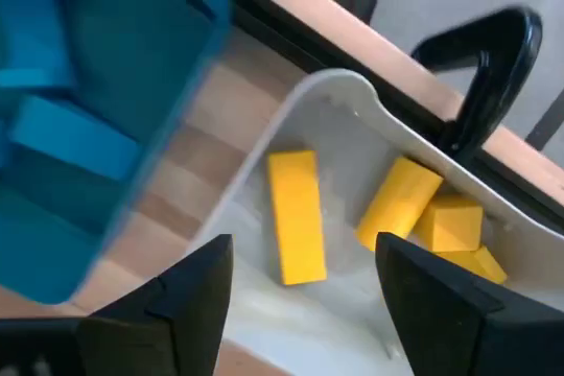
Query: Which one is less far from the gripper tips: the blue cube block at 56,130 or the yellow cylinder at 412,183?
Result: the yellow cylinder
